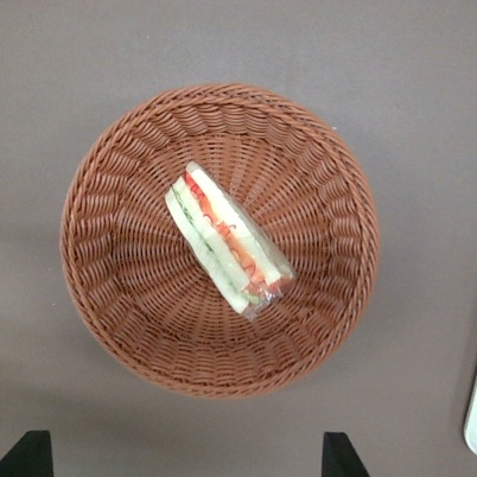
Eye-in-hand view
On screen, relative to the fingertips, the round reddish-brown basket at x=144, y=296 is higher.
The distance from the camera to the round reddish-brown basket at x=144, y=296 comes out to 0.48 metres.
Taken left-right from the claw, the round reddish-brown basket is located 0.07 metres to the left.
